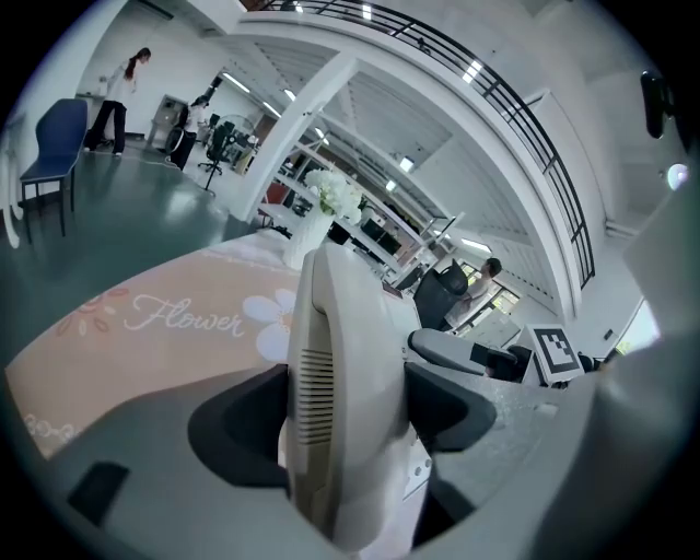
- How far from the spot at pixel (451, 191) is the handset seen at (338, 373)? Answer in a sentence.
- They're about 384.8 cm apart.
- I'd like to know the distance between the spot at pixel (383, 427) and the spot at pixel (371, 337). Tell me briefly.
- Looks like 4.8 cm.
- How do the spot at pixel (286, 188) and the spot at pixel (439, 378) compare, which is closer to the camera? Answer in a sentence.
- It looks like the spot at pixel (439, 378) is nearer.
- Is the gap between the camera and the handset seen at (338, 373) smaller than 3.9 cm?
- No
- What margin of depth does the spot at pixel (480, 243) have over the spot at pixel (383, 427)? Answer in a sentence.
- The spot at pixel (480, 243) is 287.1 cm farther back.
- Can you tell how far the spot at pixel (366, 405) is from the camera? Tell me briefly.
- Looks like 6.9 cm.
